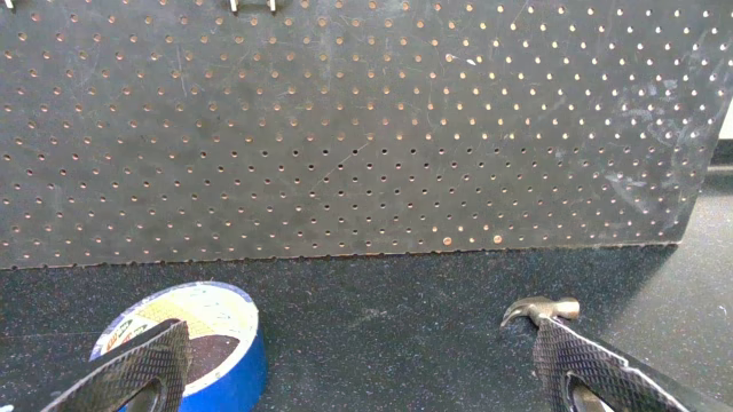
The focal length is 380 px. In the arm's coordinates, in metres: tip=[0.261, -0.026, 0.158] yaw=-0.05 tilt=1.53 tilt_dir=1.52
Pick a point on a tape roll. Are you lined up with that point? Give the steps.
Tape roll: at (214, 307)
Where the gripper would land, going straight down: below the image
Gap right in the image ≈ -0.105 m
Gap up in the image ≈ 0.122 m
Image right, in the arm's axes = (cos(yaw), sin(yaw)) = (cos(-0.05), sin(-0.05)) = (0.999, -0.050)
Image up, in the arm's axes = (-sin(yaw), cos(yaw)) = (0.050, 0.999)
Move = gap right × image right + gap up × image up = -0.105 × (0.999, -0.050) + 0.122 × (0.050, 0.999) = (-0.099, 0.127) m
Target = tip + move = (0.261, -0.026) + (-0.099, 0.127) = (0.162, 0.101) m
Length of the move = √((-0.099)² + 0.127²) = 0.161 m
Lined up (within 0.02 m)? 0.161 ≥ 0.02, so no
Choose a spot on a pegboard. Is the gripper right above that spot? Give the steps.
Pegboard: at (335, 126)
Where the gripper would land, going straight down: below the image
Gap right in the image ≈ -0.030 m
Gap up in the image ≈ 0.252 m
Image right, in the arm's axes = (cos(yaw), sin(yaw)) = (cos(-0.05), sin(-0.05)) = (0.999, -0.050)
Image up, in the arm's axes = (-sin(yaw), cos(yaw)) = (0.050, 0.999)
Move = gap right × image right + gap up × image up = -0.030 × (0.999, -0.050) + 0.252 × (0.050, 0.999) = (-0.017, 0.253) m
Target = tip + move = (0.261, -0.026) + (-0.017, 0.253) = (0.244, 0.227) m
Length of the move = √((-0.017)² + 0.253²) = 0.254 m
Lined up (within 0.02 m)? 0.254 ≥ 0.02, so no
